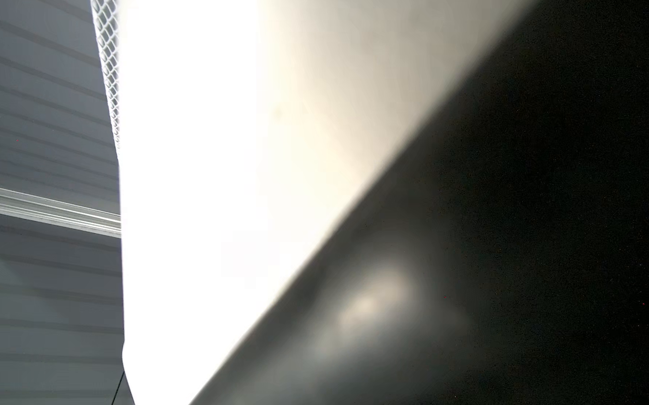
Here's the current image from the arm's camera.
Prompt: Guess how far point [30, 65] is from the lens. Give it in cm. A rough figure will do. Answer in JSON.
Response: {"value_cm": 33}

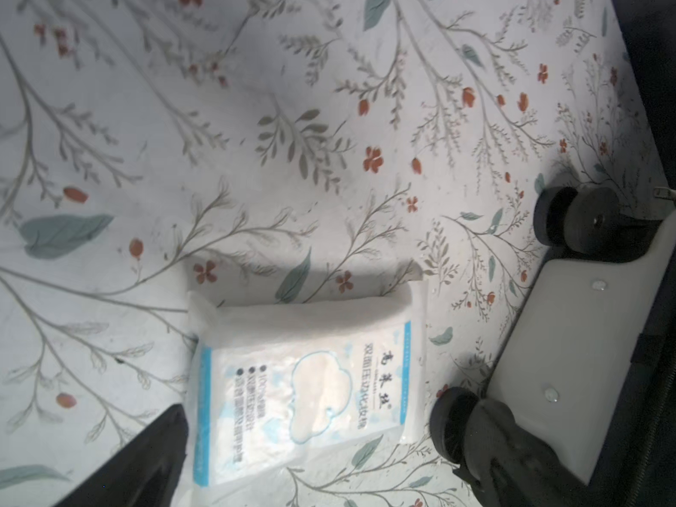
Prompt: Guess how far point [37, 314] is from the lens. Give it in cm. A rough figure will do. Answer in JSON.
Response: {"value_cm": 12}

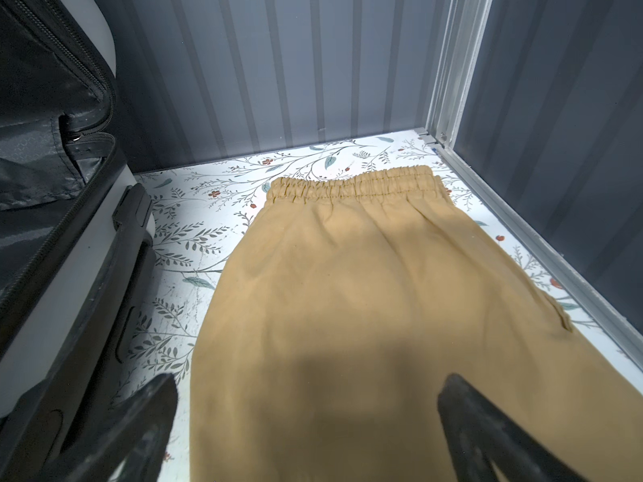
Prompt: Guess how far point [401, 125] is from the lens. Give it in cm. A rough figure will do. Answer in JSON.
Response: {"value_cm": 47}

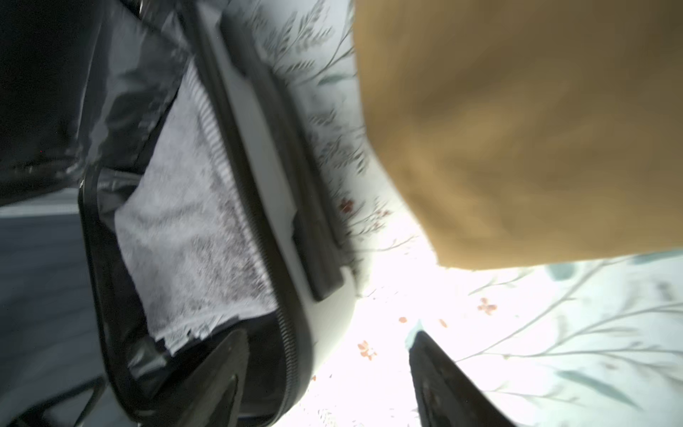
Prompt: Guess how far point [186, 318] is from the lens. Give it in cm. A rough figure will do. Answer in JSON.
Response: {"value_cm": 29}

